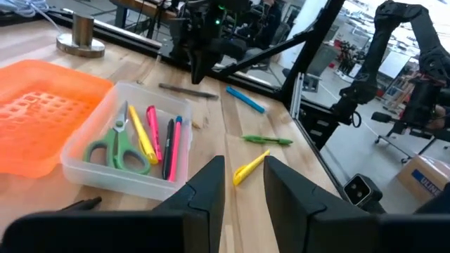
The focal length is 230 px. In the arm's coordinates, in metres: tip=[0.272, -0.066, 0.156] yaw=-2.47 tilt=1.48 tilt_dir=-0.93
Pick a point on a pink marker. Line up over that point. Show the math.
Pink marker: at (177, 134)
Going straight down, the gripper lands: below the picture
Offset right in the picture ≈ -0.047 m
Offset up in the picture ≈ 0.243 m
Picture right, in the arm's axes = (cos(yaw), sin(yaw)) = (cos(-2.47), sin(-2.47)) = (-0.783, -0.622)
Picture up, in the arm's axes = (-sin(yaw), cos(yaw)) = (0.622, -0.783)
Move = offset right × picture right + offset up × picture up = -0.047 × (-0.783, -0.622) + 0.243 × (0.622, -0.783) = (0.188, -0.161) m
Target = tip + move = (0.272, -0.066) + (0.188, -0.161) = (0.460, -0.227) m
Distance to move = √(0.188² + (-0.161)²) = 0.248 m
Already lined up (within 0.02 m)? 0.248 ≥ 0.02, so no
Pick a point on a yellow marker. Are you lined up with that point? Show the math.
Yellow marker: at (244, 171)
Going straight down, the gripper lands: below the picture
Offset right in the picture ≈ 0.070 m
Offset up in the picture ≈ 0.206 m
Picture right, in the arm's axes = (cos(yaw), sin(yaw)) = (cos(-2.47), sin(-2.47)) = (-0.783, -0.622)
Picture up, in the arm's axes = (-sin(yaw), cos(yaw)) = (0.622, -0.783)
Move = offset right × picture right + offset up × picture up = 0.070 × (-0.783, -0.622) + 0.206 × (0.622, -0.783) = (0.073, -0.205) m
Target = tip + move = (0.272, -0.066) + (0.073, -0.205) = (0.345, -0.271) m
Distance to move = √(0.073² + (-0.205)²) = 0.218 m
Lined up (within 0.02 m)? 0.218 ≥ 0.02, so no
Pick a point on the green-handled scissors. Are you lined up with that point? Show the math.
Green-handled scissors: at (114, 143)
Going straight down, the gripper lands: below the picture
Offset right in the picture ≈ -0.119 m
Offset up in the picture ≈ 0.172 m
Picture right, in the arm's axes = (cos(yaw), sin(yaw)) = (cos(-2.47), sin(-2.47)) = (-0.783, -0.622)
Picture up, in the arm's axes = (-sin(yaw), cos(yaw)) = (0.622, -0.783)
Move = offset right × picture right + offset up × picture up = -0.119 × (-0.783, -0.622) + 0.172 × (0.622, -0.783) = (0.200, -0.061) m
Target = tip + move = (0.272, -0.066) + (0.200, -0.061) = (0.472, -0.127) m
Distance to move = √(0.200² + (-0.061)²) = 0.209 m
Lined up (within 0.02 m)? 0.209 ≥ 0.02, so no
